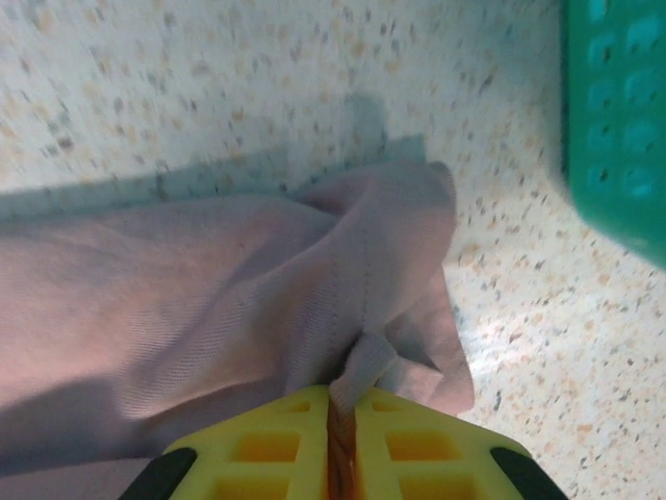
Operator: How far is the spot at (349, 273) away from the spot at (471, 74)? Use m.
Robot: 0.066
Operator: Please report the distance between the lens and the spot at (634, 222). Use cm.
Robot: 10.1
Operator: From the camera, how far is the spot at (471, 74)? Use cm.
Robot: 11.4
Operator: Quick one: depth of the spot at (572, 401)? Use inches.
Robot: 6.0
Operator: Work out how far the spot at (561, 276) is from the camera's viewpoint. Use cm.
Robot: 13.7
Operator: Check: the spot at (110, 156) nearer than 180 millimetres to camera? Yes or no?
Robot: Yes.
